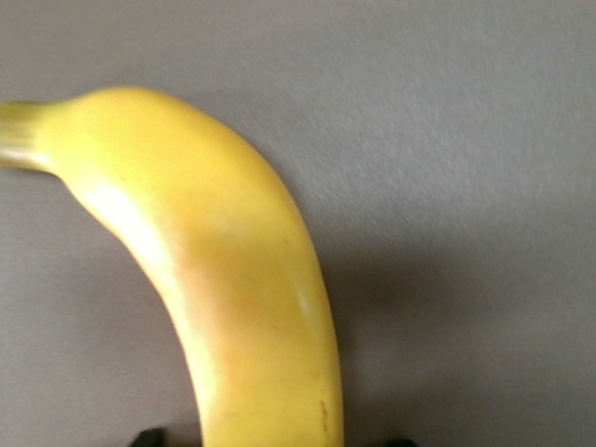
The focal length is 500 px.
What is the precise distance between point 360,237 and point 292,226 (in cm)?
2.5

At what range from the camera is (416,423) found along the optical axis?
13.1cm

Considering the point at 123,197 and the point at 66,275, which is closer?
the point at 123,197

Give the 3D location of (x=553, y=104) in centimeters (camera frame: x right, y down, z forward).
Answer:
(6.5, -3.0, 12.6)

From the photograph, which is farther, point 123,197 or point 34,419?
point 34,419

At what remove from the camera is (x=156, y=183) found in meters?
0.11

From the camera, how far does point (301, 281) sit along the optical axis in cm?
11.2

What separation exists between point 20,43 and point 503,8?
5.13 inches

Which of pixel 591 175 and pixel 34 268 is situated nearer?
pixel 591 175

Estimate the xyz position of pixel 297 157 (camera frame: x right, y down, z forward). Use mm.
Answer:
(0, -17, 135)

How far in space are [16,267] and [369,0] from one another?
12.3cm

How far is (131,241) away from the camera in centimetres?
11.7

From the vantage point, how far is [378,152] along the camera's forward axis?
0.434ft

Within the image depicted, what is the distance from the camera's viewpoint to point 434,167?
0.13m

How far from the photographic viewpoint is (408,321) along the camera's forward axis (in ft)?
0.43

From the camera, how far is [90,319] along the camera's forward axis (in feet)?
0.47

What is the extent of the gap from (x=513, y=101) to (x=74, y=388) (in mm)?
144

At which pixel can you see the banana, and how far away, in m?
(245, 328), 0.110 m
